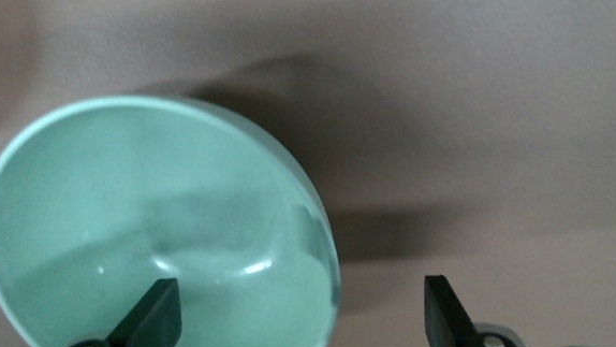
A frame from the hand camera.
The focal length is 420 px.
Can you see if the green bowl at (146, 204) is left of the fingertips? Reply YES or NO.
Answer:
YES
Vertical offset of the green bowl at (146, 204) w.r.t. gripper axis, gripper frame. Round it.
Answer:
2 centimetres up
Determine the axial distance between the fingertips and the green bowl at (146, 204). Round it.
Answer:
approximately 4 centimetres
